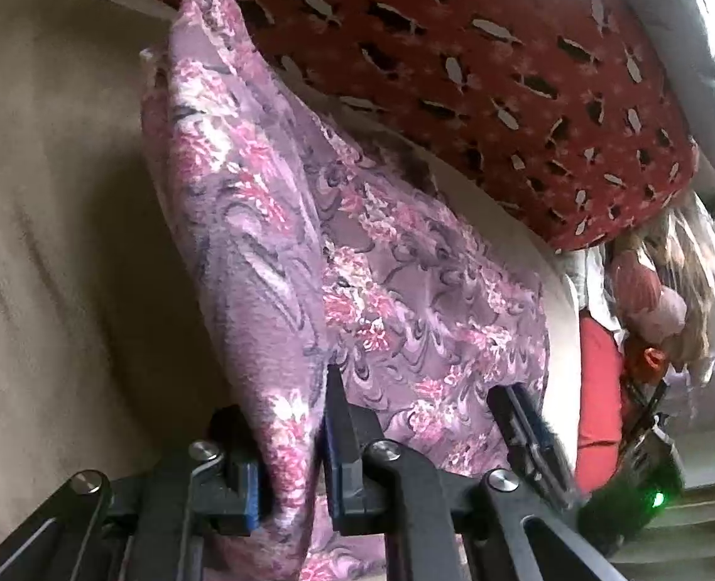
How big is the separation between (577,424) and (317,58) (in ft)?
1.888

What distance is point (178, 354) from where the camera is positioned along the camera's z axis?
0.169 meters

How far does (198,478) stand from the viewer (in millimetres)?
69

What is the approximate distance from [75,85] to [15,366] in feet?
0.502

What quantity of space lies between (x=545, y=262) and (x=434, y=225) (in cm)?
29.3

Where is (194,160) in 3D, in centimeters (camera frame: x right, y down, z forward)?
(-4.2, -3.4, 9.0)

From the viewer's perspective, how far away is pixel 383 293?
0.761 feet

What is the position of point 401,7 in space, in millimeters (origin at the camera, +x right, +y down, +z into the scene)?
(47, -239, 265)

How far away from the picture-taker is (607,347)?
70.7 cm

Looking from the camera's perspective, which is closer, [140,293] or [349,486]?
[349,486]

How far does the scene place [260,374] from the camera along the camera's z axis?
0.088 m

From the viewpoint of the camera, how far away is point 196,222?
9.0 cm

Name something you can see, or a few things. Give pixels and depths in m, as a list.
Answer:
- purple floral garment (376, 266): 0.236 m
- red patterned cushion (438, 9): 0.262 m

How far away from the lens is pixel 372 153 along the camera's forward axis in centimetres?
26.6

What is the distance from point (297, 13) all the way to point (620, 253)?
0.850 meters

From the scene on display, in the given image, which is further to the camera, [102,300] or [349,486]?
[102,300]

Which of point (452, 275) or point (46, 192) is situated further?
point (452, 275)

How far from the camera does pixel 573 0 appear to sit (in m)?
0.221
